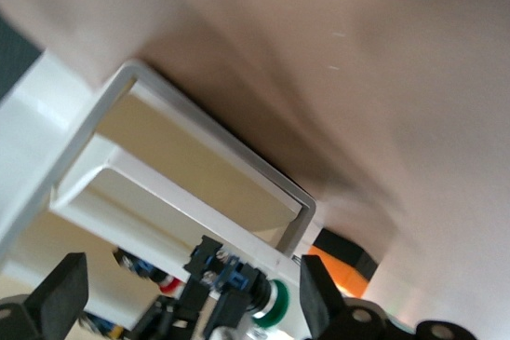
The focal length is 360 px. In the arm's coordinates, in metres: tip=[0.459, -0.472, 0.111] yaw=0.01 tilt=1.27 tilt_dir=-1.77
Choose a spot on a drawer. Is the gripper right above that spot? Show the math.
Drawer: pixel (222, 142)
Going straight down, the gripper lands at: (318, 74)
Error right in the picture ≈ -0.051 m
Error up in the picture ≈ -0.202 m
Picture right, in the arm's axes = (cos(yaw), sin(yaw)) = (cos(0.01), sin(0.01)) = (1.000, 0.010)
Picture up, in the arm's axes = (-sin(yaw), cos(yaw)) = (-0.010, 1.000)
Move = error right × picture right + error up × picture up = -0.051 × (1.000, 0.010) + (-0.202) × (-0.010, 1.000) = (-0.049, -0.203) m
Target = tip + move = (0.459, -0.472) + (-0.049, -0.203) = (0.410, -0.675) m
Distance to move = √((-0.049)² + (-0.203)²) = 0.209 m
Lined up (within 0.02 m)? 0.209 ≥ 0.02, so no
